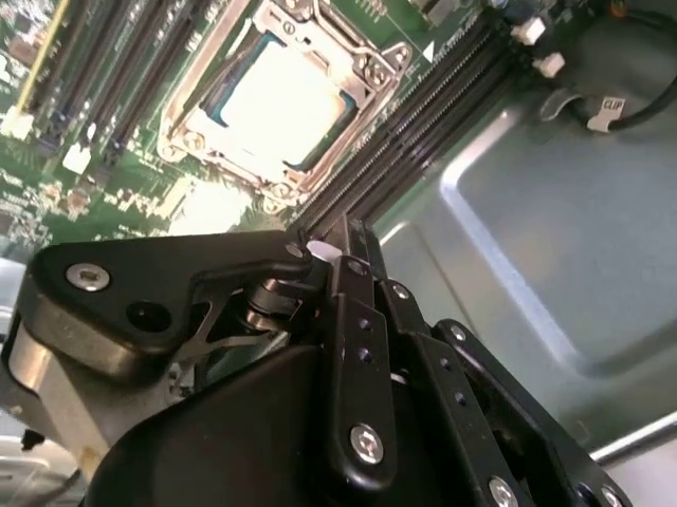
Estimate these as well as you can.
<question>Can you tell how far the spot at x=89, y=339 is from the camera? Use cm. Number only.</question>
<answer>6.2</answer>
<question>How far is the spot at x=651, y=331 located from the spot at x=371, y=301? Use cm. Number only.</question>
<answer>9.8</answer>
<question>the spot at x=536, y=428 further from lens than the spot at x=130, y=179
(Y/N)</question>
<answer>N</answer>
<question>How far would I have to move to get from the spot at x=130, y=179 to the spot at x=305, y=436 in a straight line? Use cm. Number only.</question>
<answer>16.2</answer>
